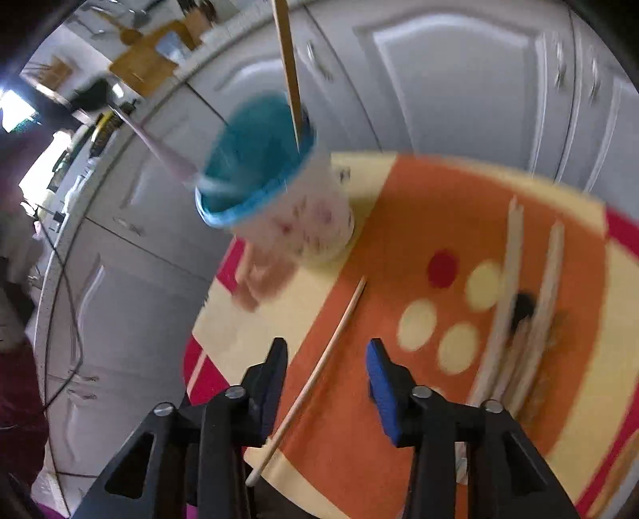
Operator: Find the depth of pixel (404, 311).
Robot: It's roughly 19.7 cm from the lens.
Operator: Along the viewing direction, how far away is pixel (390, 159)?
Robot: The depth is 25.9 cm.
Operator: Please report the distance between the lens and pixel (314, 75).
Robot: Roughly 38.0 cm.
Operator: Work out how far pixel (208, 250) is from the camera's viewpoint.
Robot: Maybe 73.5 cm.
